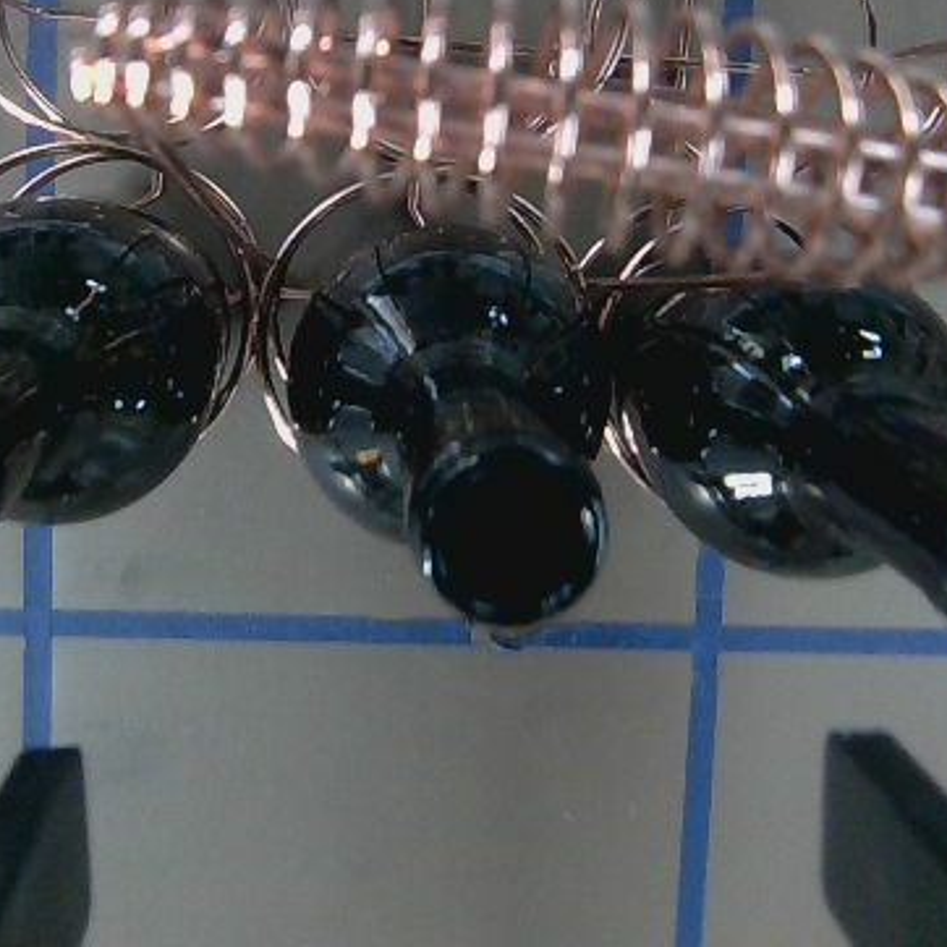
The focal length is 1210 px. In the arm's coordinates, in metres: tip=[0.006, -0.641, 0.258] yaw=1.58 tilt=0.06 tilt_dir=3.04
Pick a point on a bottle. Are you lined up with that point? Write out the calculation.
Bottle: at (56, 325)
Spot straight below the gripper: (389, 460)
Error right in the picture ≈ -0.067 m
Error up in the picture ≈ 0.057 m
Picture right, in the arm's axes = (cos(yaw), sin(yaw)) = (cos(1.58), sin(1.58)) = (-0.009, 1.000)
Picture up, in the arm's axes = (-sin(yaw), cos(yaw)) = (-1.000, -0.009)
Move = error right × picture right + error up × picture up = -0.067 × (-0.009, 1.000) + 0.057 × (-1.000, -0.009) = (-0.056, -0.068) m
New position = tip + move = (0.006, -0.641) + (-0.056, -0.068) = (-0.050, -0.709) m
Distance to move = √((-0.056)² + (-0.068)²) = 0.088 m
Lined up (within 0.02 m)? 0.088 ≥ 0.02, so no
